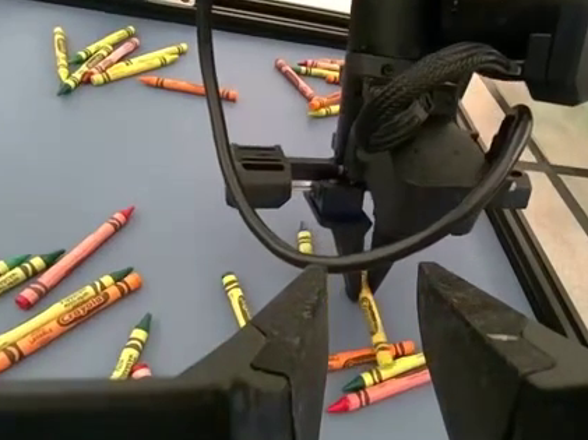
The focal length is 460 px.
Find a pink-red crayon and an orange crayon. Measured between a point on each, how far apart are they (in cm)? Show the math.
Pink-red crayon: pixel (38, 289), depth ≈ 25.4 cm
Orange crayon: pixel (35, 341), depth ≈ 23.4 cm
Offset in the image plane ≈ 2.6 cm
Depth offset = 25.4 − 23.4 = 2.0 cm
Straight-line distance = √(offset in the image plane² + depth offset²) = √(2.6² + 2.0²) = 3.3 cm
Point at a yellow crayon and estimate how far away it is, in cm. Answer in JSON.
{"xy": [231, 280], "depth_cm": 28.6}
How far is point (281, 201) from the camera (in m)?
0.23
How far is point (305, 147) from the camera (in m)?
0.41
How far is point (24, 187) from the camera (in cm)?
30.8
